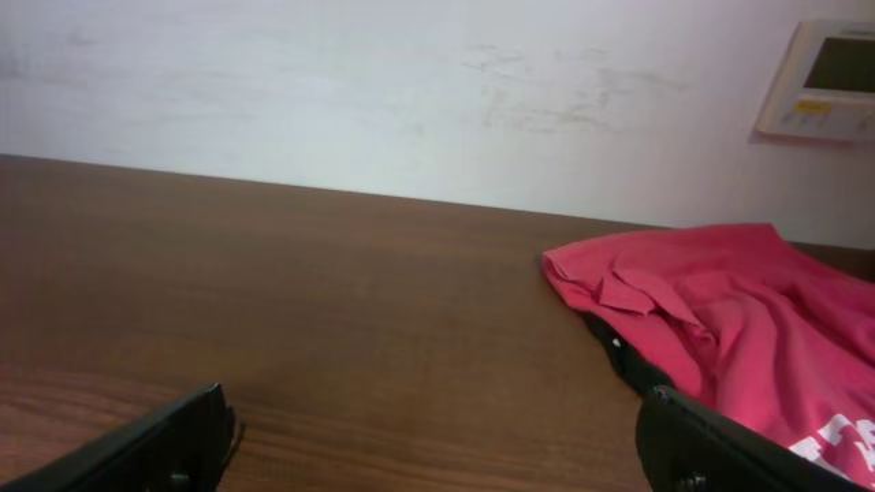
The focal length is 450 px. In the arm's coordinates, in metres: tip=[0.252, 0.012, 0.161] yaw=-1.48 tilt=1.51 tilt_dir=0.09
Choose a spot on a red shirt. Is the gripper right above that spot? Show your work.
Red shirt: at (711, 308)
Where the gripper would land: below the image
Gap right in the image ≈ 0.245 m
Gap up in the image ≈ 0.243 m
Image right, in the arm's axes = (cos(yaw), sin(yaw)) = (cos(-1.48), sin(-1.48)) = (0.091, -0.996)
Image up, in the arm's axes = (-sin(yaw), cos(yaw)) = (0.996, 0.091)
Move = gap right × image right + gap up × image up = 0.245 × (0.091, -0.996) + 0.243 × (0.996, 0.091) = (0.264, -0.222) m
New position = tip + move = (0.252, 0.012) + (0.264, -0.222) = (0.516, -0.210) m
Distance to move = √(0.264² + (-0.222)²) = 0.345 m
Lined up (within 0.02 m)? 0.345 ≥ 0.02, so no
